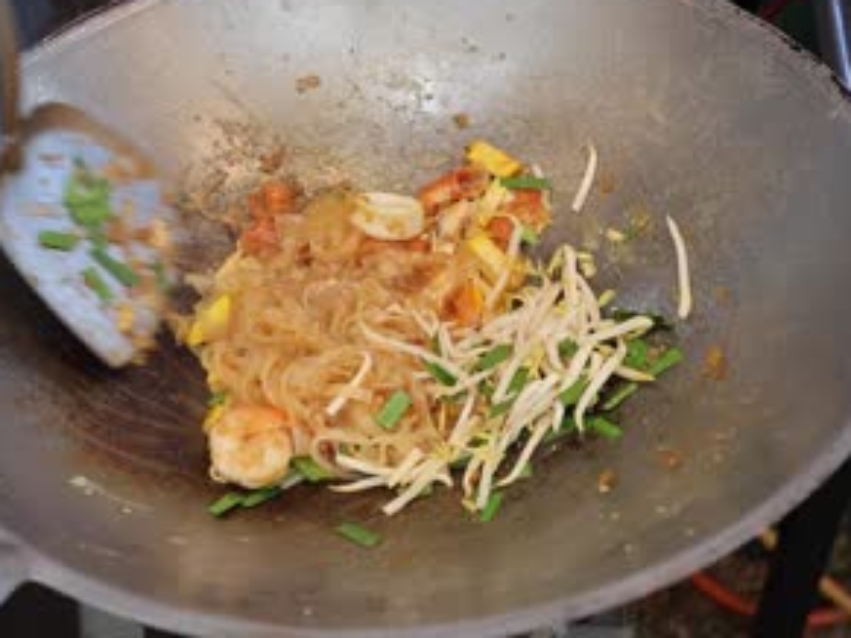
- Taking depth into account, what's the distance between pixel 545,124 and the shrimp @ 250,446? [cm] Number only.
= 22.6
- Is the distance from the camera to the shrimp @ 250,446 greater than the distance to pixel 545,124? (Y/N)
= N
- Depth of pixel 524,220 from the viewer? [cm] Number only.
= 85.1
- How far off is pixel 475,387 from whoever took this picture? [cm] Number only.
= 79.6
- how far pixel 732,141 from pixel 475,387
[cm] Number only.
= 15.8
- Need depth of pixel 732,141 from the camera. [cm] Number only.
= 79.1
